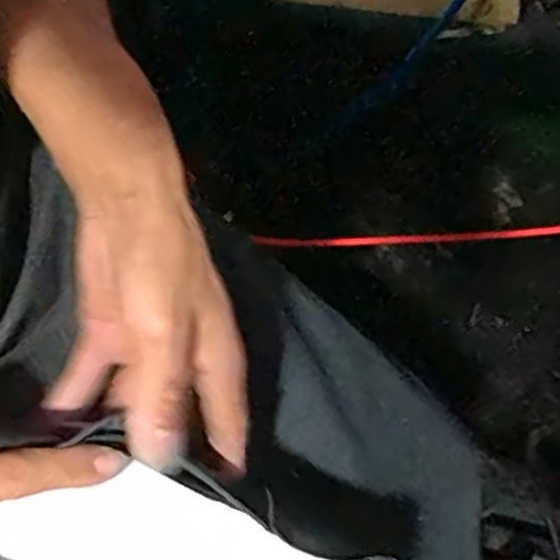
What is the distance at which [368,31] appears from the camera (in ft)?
3.113

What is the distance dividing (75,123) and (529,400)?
0.942m

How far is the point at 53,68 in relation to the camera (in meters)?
0.367

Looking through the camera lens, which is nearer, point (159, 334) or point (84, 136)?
point (159, 334)

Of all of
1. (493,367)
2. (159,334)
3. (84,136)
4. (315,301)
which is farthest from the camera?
(493,367)

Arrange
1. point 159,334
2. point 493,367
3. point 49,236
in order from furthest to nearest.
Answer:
point 493,367 > point 49,236 > point 159,334

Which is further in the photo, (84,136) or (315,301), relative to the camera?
(315,301)

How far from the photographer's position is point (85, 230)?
36.4cm

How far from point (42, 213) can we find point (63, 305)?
6.1cm

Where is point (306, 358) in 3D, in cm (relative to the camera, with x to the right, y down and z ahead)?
(1.6, 5.1, 49.8)

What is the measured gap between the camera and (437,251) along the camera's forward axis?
118.2 cm

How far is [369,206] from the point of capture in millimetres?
1120

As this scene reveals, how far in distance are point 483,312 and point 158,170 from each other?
930 millimetres

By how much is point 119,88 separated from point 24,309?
169 mm

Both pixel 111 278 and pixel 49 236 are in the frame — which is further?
pixel 49 236

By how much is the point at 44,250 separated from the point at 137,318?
155mm

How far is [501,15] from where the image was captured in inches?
35.85

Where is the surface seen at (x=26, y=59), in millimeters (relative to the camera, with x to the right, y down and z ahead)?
(-138, -120, 370)

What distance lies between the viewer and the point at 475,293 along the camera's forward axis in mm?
1181

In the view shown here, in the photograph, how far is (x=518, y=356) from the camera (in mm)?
1151

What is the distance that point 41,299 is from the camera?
454mm

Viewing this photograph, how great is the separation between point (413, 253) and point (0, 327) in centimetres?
84.4

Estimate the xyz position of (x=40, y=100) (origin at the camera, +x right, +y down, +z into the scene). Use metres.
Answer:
(-0.129, -0.097, 0.369)
